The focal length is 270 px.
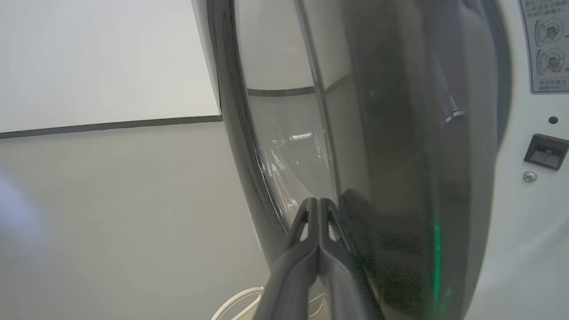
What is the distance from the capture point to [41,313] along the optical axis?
24.16 inches

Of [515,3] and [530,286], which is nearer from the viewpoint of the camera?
[515,3]

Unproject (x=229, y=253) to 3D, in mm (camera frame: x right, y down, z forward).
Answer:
(-145, 250, 731)

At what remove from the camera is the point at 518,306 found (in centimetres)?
19.4

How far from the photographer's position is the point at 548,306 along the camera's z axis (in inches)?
6.92

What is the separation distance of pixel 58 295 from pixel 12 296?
11.6 centimetres

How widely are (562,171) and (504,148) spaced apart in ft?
0.119

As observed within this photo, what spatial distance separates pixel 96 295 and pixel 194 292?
9.16 inches

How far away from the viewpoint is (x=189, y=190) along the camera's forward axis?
103.9 cm

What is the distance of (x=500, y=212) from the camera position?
0.197 meters

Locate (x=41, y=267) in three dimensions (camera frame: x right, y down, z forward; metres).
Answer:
(-0.640, 0.285, 0.740)

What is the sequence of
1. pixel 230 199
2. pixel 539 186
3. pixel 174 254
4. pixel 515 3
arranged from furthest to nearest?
pixel 230 199, pixel 174 254, pixel 539 186, pixel 515 3

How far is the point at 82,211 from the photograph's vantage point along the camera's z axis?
3.109ft

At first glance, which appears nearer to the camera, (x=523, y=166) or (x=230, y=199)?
(x=523, y=166)

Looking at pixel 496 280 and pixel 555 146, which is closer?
pixel 555 146

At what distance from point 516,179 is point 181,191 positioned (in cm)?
102.3

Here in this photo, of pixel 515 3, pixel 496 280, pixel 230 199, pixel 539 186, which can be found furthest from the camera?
pixel 230 199

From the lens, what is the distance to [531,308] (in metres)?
0.186

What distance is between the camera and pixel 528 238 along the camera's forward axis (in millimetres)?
183

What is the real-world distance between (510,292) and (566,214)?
0.083 metres

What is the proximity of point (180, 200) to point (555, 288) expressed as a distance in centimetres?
98.8

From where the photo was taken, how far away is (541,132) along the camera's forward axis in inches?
6.29

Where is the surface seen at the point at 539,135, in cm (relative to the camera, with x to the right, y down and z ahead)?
(16.9, -1.6, 16.1)
